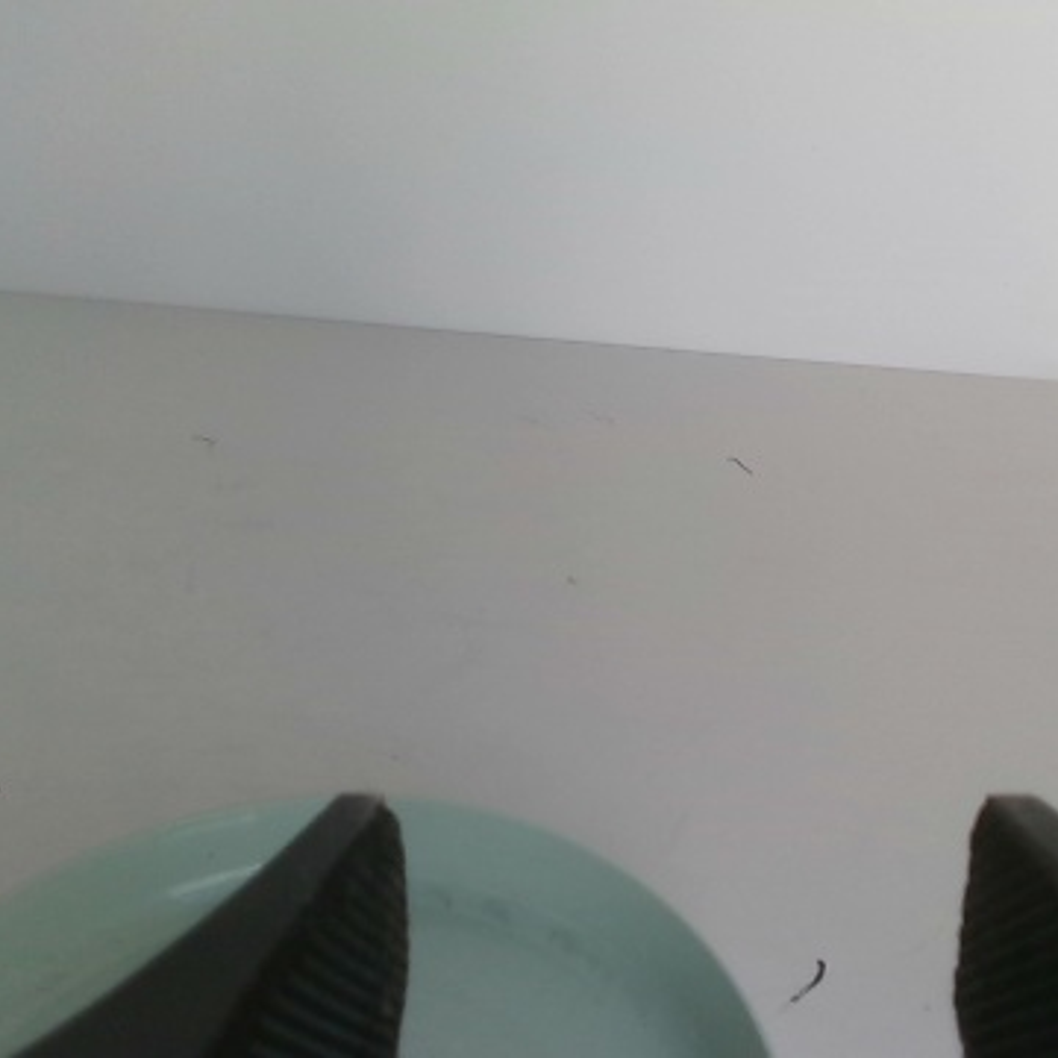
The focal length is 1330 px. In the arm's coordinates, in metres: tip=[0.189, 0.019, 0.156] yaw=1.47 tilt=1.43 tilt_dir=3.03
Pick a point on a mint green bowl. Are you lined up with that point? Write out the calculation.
Mint green bowl: at (506, 941)
Where the gripper would land if it went straight down: below the picture
Gap right in the picture ≈ -0.024 m
Gap up in the picture ≈ 0.140 m
Picture right, in the arm's axes = (cos(yaw), sin(yaw)) = (cos(1.47), sin(1.47)) = (0.101, 0.995)
Picture up, in the arm's axes = (-sin(yaw), cos(yaw)) = (-0.995, 0.101)
Move = gap right · picture right + gap up · picture up = -0.024 · (0.101, 0.995) + 0.140 · (-0.995, 0.101) = (-0.142, -0.010) m
New position = tip + move = (0.189, 0.019) + (-0.142, -0.010) = (0.047, 0.009) m
Distance to move = √((-0.142)² + (-0.010)²) = 0.142 m
Lined up (within 0.02 m)? 0.142 ≥ 0.02, so no
